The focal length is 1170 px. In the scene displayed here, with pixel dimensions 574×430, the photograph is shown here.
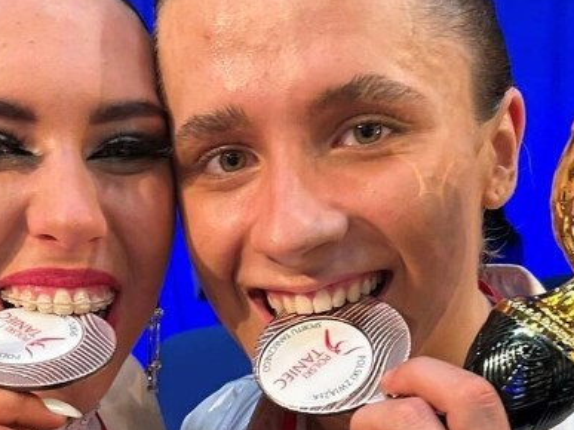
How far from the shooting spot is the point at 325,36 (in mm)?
1206

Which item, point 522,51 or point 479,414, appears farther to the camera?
point 522,51

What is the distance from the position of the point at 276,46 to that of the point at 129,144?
0.72 ft

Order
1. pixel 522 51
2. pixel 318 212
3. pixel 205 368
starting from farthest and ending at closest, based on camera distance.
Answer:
1. pixel 522 51
2. pixel 205 368
3. pixel 318 212

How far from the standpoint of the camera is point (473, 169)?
1298 mm

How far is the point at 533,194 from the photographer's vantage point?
5615 millimetres

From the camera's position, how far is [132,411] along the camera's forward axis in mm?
1802

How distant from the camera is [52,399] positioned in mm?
1157

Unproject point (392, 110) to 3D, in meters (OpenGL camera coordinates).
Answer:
(0.11, 0.11, -1.22)

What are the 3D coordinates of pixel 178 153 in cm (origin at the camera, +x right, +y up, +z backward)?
(-12, 7, -131)

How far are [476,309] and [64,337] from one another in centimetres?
50

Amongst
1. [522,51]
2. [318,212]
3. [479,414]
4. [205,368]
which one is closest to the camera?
[479,414]

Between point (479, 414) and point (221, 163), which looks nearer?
point (479, 414)

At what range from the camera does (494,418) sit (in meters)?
0.95

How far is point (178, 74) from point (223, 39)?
0.08 meters

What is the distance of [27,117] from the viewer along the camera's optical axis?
1250mm

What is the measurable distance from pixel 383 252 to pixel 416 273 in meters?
0.05

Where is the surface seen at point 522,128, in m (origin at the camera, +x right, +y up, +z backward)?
(0.28, 0.10, -1.41)

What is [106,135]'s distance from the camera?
1291 millimetres

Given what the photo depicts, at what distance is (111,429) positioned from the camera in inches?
67.3

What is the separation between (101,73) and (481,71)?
418 mm

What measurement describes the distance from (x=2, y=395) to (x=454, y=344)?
21.8 inches

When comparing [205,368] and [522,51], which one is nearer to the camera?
[205,368]
